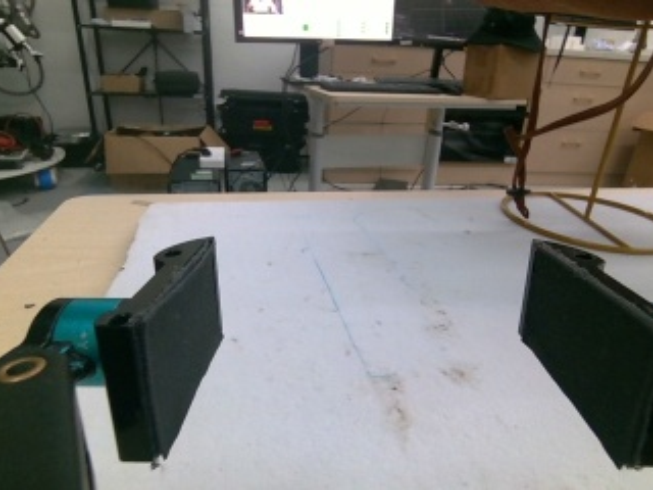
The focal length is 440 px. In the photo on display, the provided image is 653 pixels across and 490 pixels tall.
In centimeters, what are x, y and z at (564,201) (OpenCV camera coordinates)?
(25.8, -4.8, 47.7)

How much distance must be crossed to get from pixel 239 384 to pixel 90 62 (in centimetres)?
309.1

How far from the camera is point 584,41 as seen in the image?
2823 mm

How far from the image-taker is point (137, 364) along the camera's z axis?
0.068 metres

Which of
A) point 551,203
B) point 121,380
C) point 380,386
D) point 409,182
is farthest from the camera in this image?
point 409,182

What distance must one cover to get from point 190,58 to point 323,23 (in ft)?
5.050

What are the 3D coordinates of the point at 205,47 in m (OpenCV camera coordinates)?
(-0.708, -1.150, 2.565)

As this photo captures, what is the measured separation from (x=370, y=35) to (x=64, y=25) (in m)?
1.955

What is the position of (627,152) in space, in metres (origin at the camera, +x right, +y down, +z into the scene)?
(1.963, -0.606, 2.857)

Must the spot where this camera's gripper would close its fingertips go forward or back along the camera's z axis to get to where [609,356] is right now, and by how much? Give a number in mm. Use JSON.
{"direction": "back", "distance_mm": 36}

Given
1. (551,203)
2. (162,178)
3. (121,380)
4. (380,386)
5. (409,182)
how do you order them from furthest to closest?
1. (409,182)
2. (162,178)
3. (551,203)
4. (380,386)
5. (121,380)

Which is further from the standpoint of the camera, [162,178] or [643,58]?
[643,58]

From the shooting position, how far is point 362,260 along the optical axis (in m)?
0.320

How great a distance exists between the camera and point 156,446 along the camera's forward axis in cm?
7.2

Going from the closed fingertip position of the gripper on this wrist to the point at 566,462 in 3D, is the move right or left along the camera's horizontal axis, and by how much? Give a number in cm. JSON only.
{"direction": "right", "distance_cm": 8.2}

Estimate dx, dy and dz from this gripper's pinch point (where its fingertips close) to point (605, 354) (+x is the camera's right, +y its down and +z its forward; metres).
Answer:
(0.038, 0.013, -0.035)

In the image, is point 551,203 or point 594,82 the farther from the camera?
point 594,82

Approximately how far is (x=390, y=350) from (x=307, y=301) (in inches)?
2.48

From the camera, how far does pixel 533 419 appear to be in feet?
0.622

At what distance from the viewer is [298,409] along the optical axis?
189 mm

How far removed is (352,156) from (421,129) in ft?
2.818

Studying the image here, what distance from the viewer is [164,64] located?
280.5 cm

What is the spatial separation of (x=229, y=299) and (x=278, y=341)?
0.052 metres

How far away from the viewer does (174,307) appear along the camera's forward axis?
0.258ft

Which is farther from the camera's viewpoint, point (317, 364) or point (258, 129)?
point (258, 129)

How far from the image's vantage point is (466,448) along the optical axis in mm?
174

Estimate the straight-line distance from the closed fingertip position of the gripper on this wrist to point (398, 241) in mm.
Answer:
244
